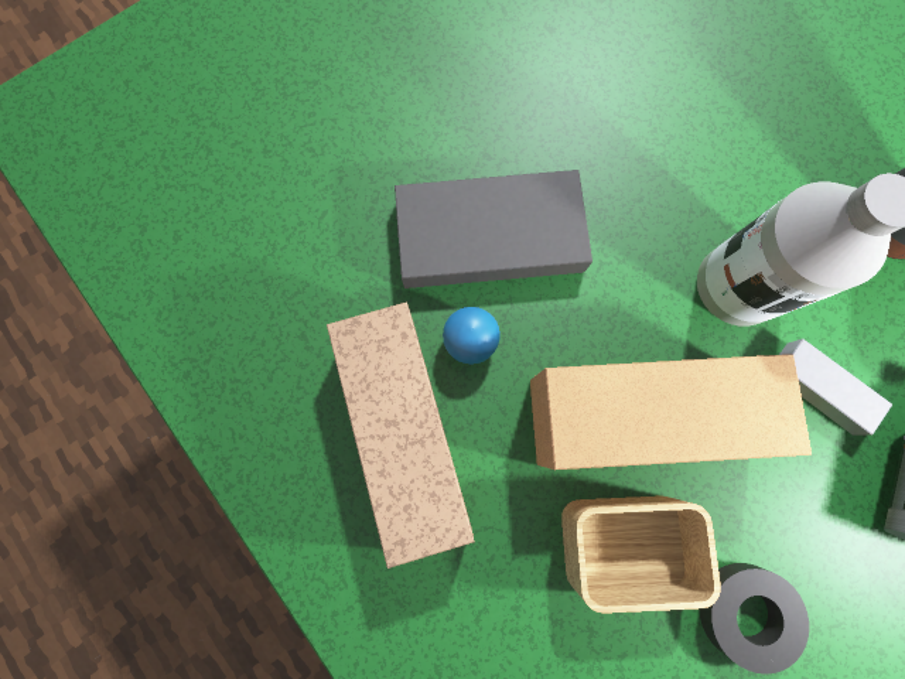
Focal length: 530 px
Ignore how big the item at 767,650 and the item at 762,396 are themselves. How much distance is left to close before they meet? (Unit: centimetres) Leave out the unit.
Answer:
8
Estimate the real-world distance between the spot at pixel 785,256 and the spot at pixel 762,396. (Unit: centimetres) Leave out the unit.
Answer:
9
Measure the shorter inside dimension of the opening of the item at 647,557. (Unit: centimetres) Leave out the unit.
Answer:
6
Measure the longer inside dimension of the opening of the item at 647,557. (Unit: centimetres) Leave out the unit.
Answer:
8
